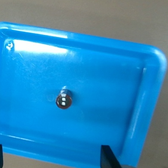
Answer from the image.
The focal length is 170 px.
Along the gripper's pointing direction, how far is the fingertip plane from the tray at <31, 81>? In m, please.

0.189 m ahead.

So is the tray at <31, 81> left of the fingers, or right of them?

Should be left.

